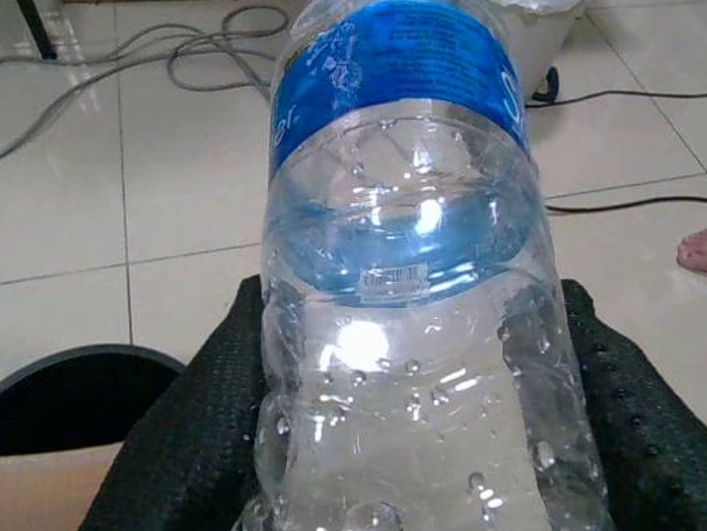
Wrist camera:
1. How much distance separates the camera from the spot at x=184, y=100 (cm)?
106.2 cm
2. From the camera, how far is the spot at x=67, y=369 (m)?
0.534 m
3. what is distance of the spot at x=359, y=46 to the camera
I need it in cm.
9.0 cm
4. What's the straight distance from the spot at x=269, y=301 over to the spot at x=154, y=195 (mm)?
940 mm
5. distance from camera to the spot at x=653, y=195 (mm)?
1031 mm
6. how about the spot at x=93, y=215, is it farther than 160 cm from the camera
no
